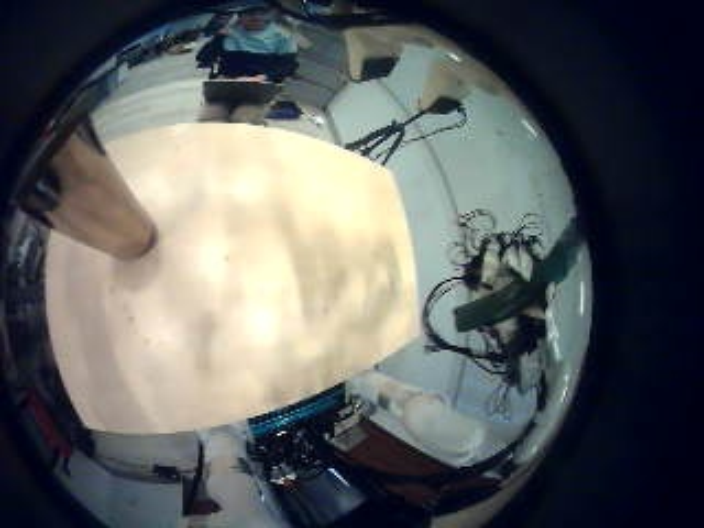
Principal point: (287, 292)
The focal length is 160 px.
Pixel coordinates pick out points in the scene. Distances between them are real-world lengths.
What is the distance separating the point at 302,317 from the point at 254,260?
6.68 inches

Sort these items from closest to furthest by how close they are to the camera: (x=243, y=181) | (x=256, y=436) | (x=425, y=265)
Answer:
(x=243, y=181), (x=256, y=436), (x=425, y=265)

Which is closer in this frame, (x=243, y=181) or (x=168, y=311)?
(x=168, y=311)

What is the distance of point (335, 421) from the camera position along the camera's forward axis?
50.3 centimetres

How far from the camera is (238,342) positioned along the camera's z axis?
319mm

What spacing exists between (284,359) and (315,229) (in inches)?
12.93

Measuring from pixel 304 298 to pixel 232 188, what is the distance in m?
0.30

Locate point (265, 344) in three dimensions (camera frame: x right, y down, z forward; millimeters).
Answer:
(-55, 111, 342)

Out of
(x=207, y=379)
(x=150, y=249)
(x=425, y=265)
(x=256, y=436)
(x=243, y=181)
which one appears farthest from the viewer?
(x=425, y=265)

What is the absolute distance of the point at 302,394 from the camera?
0.38 m

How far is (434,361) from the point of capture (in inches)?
34.78

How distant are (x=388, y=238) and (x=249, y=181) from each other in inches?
20.12

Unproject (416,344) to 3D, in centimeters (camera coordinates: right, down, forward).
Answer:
(94.8, 38.9, 101.8)

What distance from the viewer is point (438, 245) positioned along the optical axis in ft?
2.68

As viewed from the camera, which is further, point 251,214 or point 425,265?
point 425,265

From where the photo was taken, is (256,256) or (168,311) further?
(256,256)

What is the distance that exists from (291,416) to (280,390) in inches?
6.41

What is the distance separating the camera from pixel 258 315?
13.32 inches

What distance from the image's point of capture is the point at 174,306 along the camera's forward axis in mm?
270

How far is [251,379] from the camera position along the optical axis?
32.7 cm

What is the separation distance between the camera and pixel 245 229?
33.0 centimetres

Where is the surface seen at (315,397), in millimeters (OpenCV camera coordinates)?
(77, 325, 456)

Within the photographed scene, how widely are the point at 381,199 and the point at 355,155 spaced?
20.7 cm
